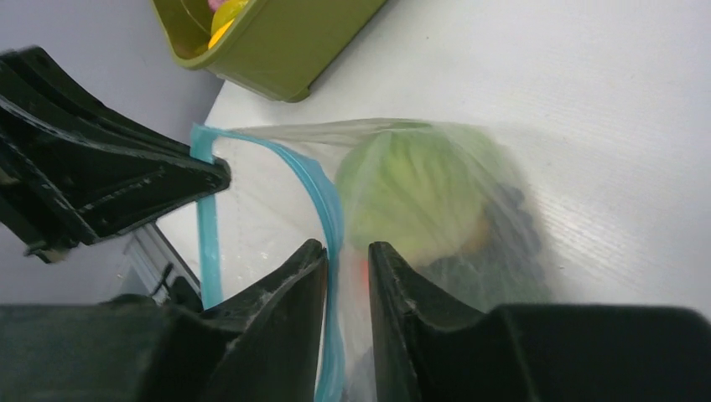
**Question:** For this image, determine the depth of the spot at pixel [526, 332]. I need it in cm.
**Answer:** 3.3 cm

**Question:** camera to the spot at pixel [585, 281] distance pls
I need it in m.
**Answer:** 0.309 m

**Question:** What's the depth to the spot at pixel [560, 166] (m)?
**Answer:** 0.336 m

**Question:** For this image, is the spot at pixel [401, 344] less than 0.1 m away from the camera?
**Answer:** yes

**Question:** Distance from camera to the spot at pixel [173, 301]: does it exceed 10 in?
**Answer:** yes

